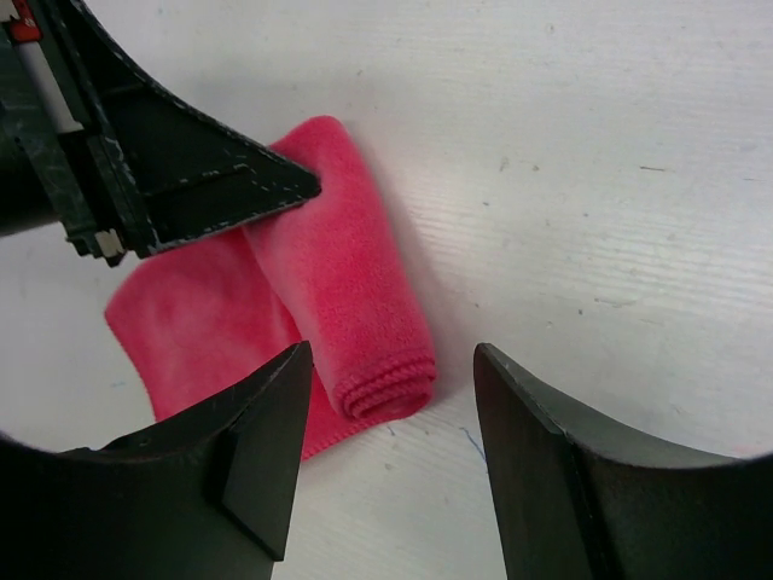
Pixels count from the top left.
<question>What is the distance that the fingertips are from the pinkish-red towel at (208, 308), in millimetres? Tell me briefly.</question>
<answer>That's about 169 mm.</answer>
